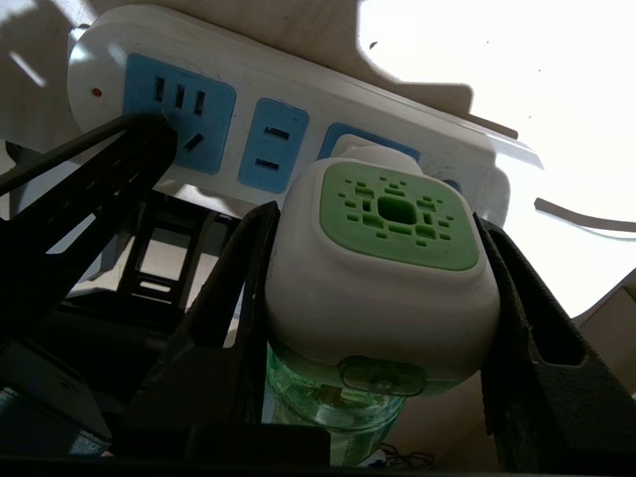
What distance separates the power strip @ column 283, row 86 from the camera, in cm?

16

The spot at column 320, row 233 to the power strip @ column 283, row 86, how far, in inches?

4

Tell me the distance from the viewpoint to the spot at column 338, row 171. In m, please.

0.10

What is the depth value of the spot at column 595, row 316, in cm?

136

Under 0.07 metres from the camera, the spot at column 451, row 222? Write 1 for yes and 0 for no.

0

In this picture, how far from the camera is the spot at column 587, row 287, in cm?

25

